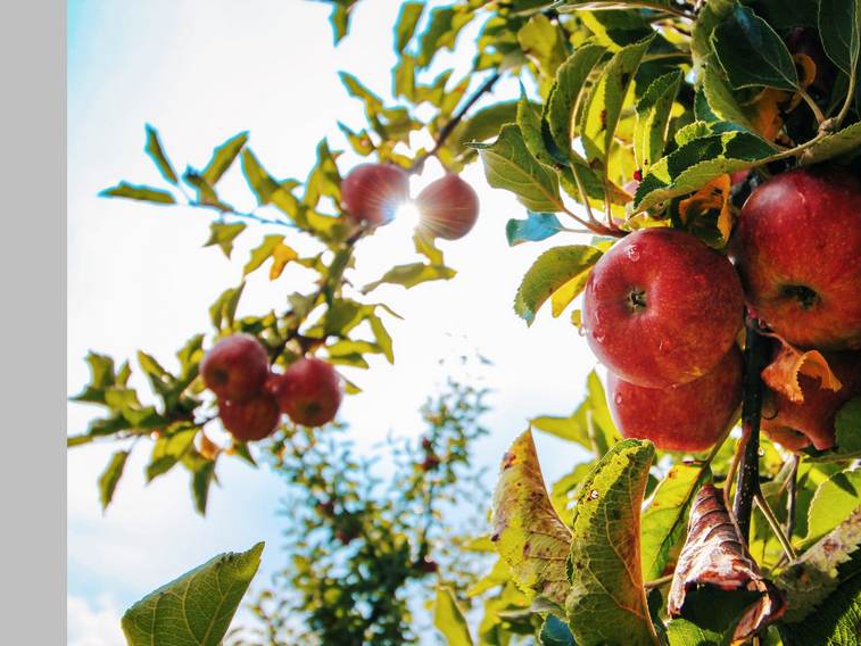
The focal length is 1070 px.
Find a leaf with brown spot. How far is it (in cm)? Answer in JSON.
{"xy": [529, 523], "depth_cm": 41.4}
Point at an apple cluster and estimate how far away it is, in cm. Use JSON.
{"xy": [769, 280], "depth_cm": 44.8}
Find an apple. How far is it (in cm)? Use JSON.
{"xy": [821, 256], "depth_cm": 43.3}
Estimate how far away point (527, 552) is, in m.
0.407
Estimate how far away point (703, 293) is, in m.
0.439
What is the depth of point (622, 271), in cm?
45.4
